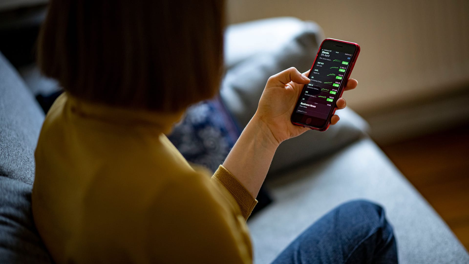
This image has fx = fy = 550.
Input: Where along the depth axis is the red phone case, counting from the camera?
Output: about 80.9 cm
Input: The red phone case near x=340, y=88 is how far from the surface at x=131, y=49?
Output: about 36.3 cm
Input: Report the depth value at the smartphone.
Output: about 82.0 cm
